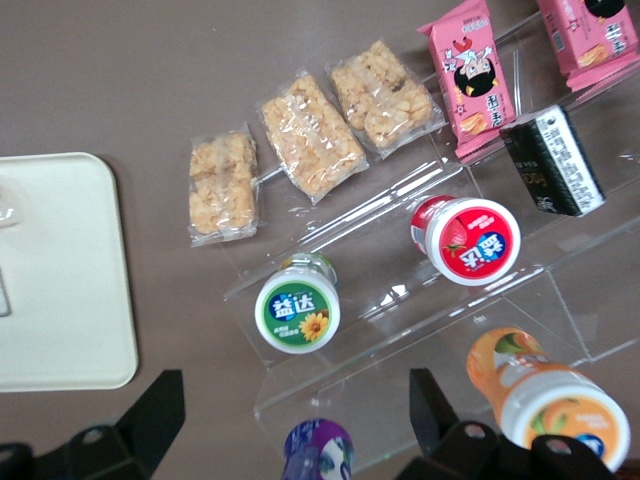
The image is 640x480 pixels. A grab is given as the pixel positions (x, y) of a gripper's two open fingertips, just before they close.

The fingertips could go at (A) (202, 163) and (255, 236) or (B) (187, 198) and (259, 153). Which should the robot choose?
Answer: B

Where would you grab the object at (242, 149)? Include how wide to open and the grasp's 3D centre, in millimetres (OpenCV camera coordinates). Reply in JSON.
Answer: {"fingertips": [[185, 190], [270, 178]], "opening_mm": 88, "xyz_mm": [-97, -56, 384]}

